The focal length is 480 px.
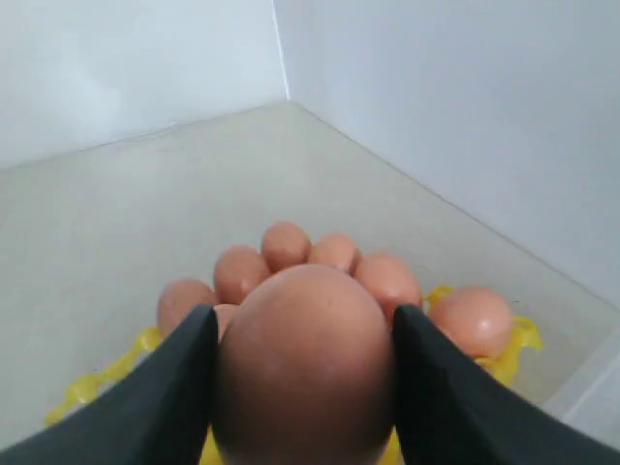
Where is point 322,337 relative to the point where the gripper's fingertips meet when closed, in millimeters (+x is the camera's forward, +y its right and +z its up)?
(-27, 3, 7)

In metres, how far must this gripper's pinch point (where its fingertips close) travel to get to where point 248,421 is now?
0.031

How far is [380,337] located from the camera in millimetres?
101

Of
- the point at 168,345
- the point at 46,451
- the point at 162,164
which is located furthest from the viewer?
the point at 162,164

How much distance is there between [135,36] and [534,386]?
2.500 ft

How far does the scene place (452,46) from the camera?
1.396 feet

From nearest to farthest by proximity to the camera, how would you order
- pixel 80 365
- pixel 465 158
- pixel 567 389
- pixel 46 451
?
pixel 46 451, pixel 567 389, pixel 80 365, pixel 465 158

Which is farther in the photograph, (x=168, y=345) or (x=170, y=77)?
(x=170, y=77)

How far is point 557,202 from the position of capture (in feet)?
1.221

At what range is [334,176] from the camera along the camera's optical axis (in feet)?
2.029

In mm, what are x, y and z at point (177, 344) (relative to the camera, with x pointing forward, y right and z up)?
(95, -26, -26)

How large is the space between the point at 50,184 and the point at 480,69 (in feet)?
2.075

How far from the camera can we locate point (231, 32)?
0.845m

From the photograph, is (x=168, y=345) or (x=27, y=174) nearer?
(x=168, y=345)

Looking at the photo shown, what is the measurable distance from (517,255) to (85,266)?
42.4 centimetres

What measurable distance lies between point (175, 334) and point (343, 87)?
2.023 ft

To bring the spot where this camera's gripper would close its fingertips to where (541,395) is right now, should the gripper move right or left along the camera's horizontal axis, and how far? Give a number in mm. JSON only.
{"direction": "right", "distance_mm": 141}

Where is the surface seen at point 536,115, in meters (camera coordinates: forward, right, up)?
(0.362, 0.171, 0.073)

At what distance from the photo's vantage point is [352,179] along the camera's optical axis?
60.3 centimetres

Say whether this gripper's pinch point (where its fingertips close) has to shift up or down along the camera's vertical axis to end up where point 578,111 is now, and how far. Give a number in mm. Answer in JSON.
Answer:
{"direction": "up", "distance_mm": 100}

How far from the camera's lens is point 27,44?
2.439 ft

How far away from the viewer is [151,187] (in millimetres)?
667

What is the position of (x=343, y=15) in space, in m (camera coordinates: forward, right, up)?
(0.603, 0.044, 0.248)

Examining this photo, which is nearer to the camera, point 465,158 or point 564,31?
point 564,31

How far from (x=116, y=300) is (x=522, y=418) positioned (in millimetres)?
428

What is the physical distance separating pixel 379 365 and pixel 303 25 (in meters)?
0.716

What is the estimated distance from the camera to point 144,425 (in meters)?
0.070
